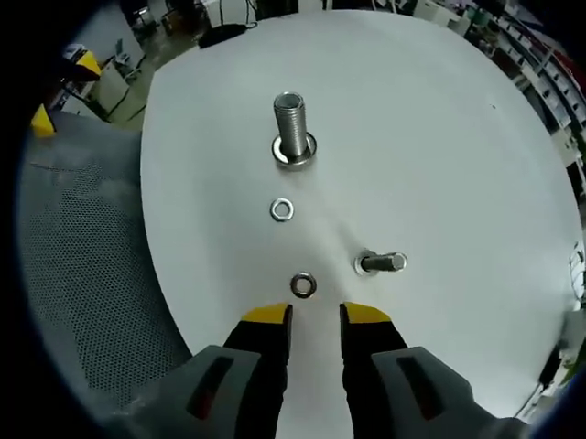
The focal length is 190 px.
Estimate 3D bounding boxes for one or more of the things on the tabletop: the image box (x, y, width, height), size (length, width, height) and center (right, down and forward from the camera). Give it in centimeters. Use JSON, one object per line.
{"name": "silver metal bolt", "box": [361, 252, 46, 20], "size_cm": [1.0, 0.9, 6.1], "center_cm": [5.1, 2.7, 10.8]}
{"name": "silver metal bolt", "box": [272, 91, 45, 79], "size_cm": [3.4, 2.6, 6.7], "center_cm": [-0.2, -5.6, 13.1]}

